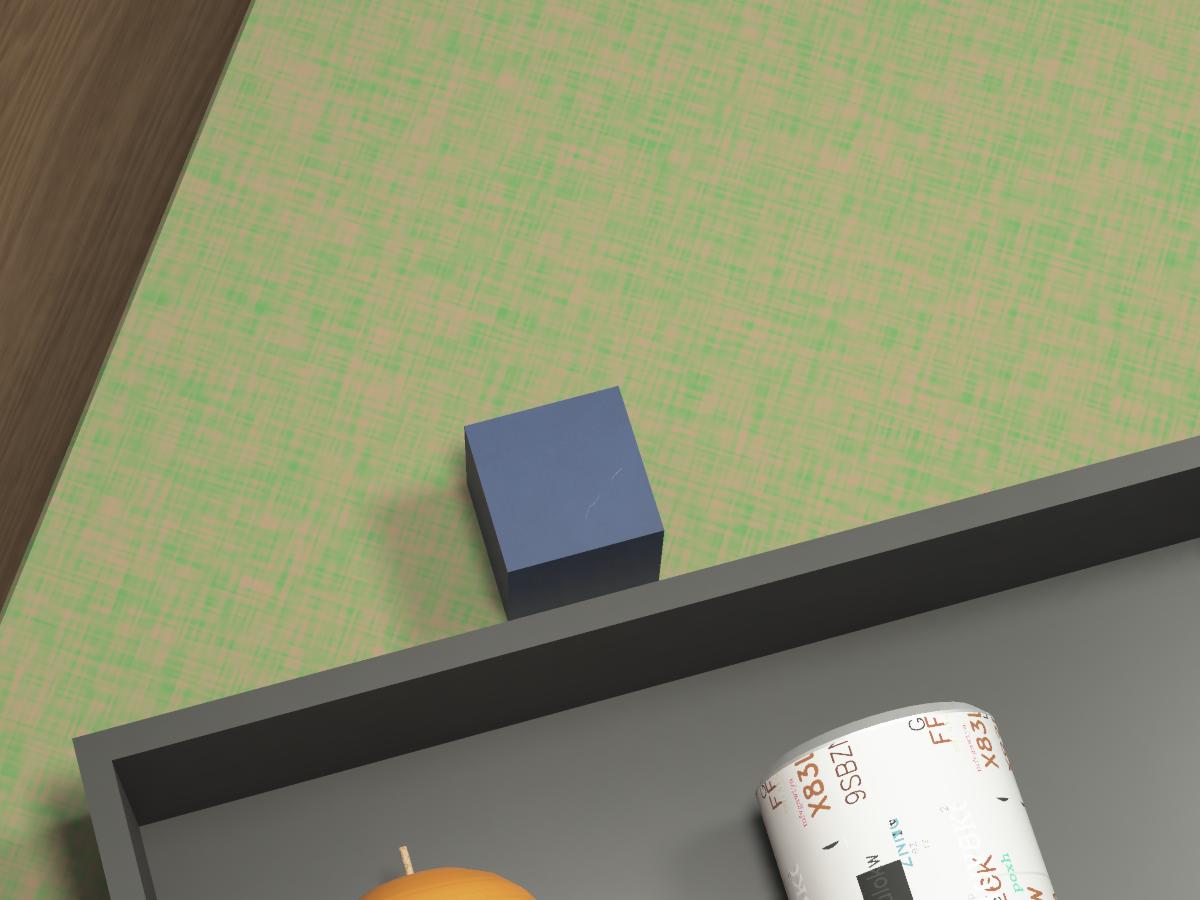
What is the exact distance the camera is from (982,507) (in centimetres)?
98.1

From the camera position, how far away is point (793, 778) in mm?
962

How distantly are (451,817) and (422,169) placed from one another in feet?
0.73

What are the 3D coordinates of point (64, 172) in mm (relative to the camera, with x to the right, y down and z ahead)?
(-283, -147, 1767)

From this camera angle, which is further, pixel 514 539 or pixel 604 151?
pixel 604 151

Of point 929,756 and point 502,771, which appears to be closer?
point 929,756

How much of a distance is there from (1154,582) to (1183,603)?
0.44 inches

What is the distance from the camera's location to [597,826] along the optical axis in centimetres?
101.8

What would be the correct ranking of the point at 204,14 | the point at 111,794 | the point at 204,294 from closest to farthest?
the point at 111,794
the point at 204,294
the point at 204,14

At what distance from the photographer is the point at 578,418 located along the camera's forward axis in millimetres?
1017

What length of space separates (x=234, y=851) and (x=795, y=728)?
0.577 feet

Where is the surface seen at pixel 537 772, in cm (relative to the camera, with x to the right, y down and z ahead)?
(-1.9, 9.9, 102.4)

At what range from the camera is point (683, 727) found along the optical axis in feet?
3.38

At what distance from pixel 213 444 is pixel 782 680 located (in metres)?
0.20

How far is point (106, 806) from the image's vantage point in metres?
0.94

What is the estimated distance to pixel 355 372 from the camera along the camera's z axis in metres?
1.07

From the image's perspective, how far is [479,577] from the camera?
3.444 feet

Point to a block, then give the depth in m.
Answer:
(563, 503), 1.007 m
